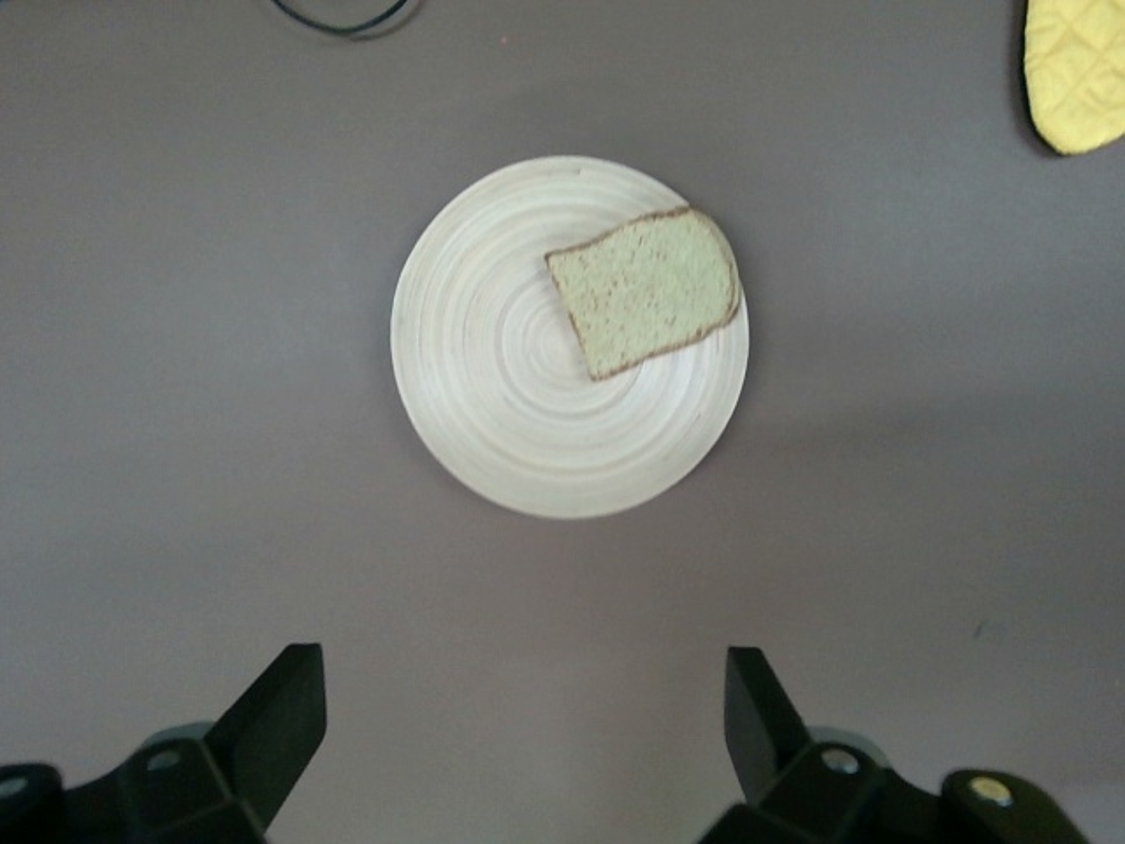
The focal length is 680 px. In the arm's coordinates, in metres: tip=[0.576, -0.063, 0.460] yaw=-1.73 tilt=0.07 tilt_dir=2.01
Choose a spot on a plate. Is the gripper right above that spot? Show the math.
Plate: at (556, 443)
Going straight down, the gripper lands at: (587, 434)
Error right in the image ~ -0.028 m
Error up in the image ~ -0.009 m
Image right, in the arm's axes = (cos(yaw), sin(yaw)) = (cos(-1.73), sin(-1.73)) = (-0.159, -0.987)
Image up, in the arm's axes = (-sin(yaw), cos(yaw)) = (0.987, -0.159)
Move = error right * image right + error up * image up = -0.028 * (-0.159, -0.987) + (-0.009) * (0.987, -0.159) = (-0.004, 0.029) m
Target = tip + move = (0.576, -0.063) + (-0.004, 0.029) = (0.572, -0.034) m
Distance to move = sqrt((-0.004)**2 + 0.029**2) = 0.029 m
Lined up (within 0.02 m)? 0.029 >= 0.02, so no
